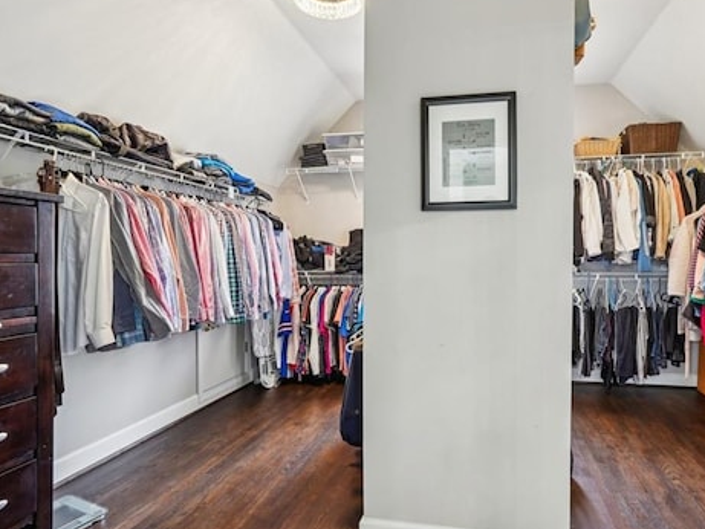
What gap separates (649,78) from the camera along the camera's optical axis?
122 inches

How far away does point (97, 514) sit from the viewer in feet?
6.31

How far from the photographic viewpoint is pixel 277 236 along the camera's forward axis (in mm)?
3409

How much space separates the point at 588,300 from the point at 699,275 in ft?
2.94

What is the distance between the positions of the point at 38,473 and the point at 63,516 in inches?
17.6

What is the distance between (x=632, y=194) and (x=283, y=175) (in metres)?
3.09

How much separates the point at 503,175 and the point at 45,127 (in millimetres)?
1910

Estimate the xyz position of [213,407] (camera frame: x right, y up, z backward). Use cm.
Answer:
(-98, -103, -329)

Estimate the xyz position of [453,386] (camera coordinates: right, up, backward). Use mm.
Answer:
(365, -432, -1509)

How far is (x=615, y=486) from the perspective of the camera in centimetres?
191

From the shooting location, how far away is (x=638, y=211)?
2.94 metres

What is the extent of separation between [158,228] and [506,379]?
1.83 meters

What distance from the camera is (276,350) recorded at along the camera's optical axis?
12.2 ft

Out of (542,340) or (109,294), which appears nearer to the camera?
(542,340)

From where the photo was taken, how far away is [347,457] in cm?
236

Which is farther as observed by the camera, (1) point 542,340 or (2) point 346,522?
(2) point 346,522

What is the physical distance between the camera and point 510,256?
1.43m

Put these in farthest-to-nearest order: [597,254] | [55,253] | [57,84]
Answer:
1. [597,254]
2. [57,84]
3. [55,253]

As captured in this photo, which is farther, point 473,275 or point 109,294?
point 109,294

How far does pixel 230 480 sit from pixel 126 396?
860 mm

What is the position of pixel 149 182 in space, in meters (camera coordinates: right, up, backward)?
(-1.22, 0.50, -2.80)

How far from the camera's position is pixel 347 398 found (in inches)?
83.4

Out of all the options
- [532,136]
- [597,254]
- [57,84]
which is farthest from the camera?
[597,254]
